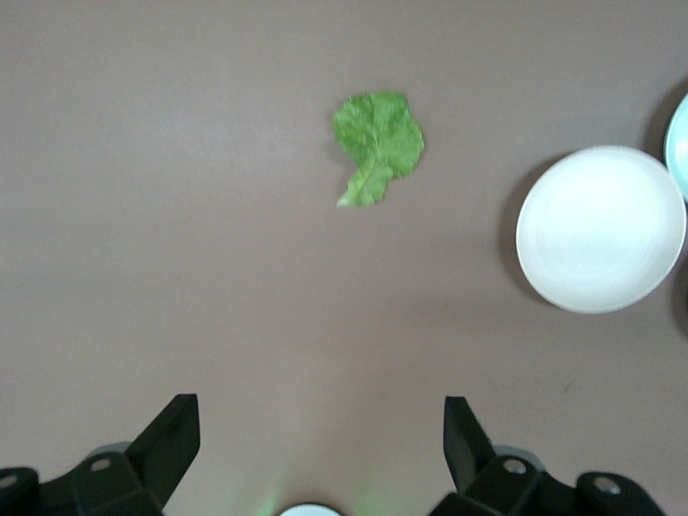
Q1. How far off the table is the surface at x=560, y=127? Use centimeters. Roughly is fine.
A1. It's 0 cm up.

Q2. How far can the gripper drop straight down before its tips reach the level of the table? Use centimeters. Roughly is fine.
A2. The tips are 46 cm up.

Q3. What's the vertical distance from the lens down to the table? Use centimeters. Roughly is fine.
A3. The camera is at 60 cm.

